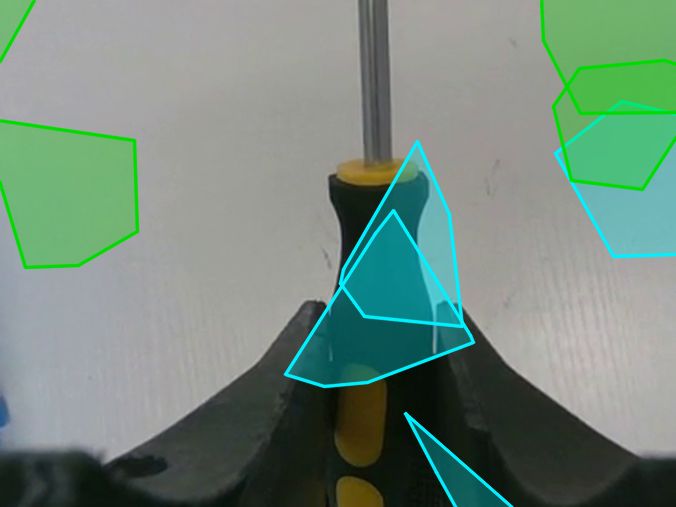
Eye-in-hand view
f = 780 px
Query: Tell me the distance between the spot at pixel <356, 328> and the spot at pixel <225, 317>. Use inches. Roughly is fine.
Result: About 13 in.
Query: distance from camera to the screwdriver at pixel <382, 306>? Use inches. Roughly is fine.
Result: About 5 in.
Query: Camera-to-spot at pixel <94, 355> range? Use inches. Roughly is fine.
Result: About 19 in.
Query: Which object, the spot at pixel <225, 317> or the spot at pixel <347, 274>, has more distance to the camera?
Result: The spot at pixel <225, 317>.
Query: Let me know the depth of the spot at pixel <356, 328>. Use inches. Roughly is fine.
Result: About 5 in.
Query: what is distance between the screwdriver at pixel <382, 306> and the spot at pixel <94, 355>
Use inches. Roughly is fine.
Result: About 15 in.
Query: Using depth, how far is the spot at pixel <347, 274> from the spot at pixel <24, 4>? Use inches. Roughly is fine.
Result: About 17 in.
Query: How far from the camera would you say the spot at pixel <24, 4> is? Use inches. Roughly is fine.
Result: About 19 in.
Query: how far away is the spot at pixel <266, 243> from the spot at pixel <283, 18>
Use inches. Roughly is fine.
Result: About 5 in.
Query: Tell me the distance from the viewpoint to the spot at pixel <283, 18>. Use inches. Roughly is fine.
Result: About 18 in.
